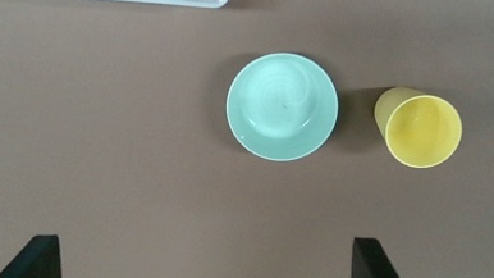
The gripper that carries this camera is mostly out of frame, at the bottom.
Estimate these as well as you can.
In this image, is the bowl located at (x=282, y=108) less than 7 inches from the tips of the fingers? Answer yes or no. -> no
